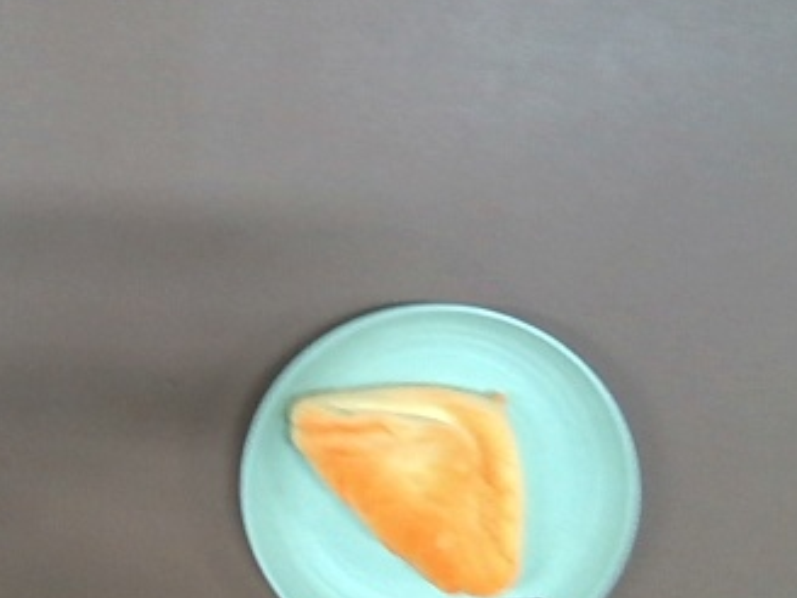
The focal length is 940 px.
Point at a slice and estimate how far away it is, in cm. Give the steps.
Pixel: (419, 460)
Opposite edges: (336, 492), (521, 492)
Apparent span = 521 - 336 = 185 px
Actual span ≈ 9.4 cm
Distance = focal length · actual span / apparent span = 940 · 9.4 / 185 = 47.8 cm
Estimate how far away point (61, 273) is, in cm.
49.9
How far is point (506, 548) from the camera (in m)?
0.476
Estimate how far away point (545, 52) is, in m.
0.462
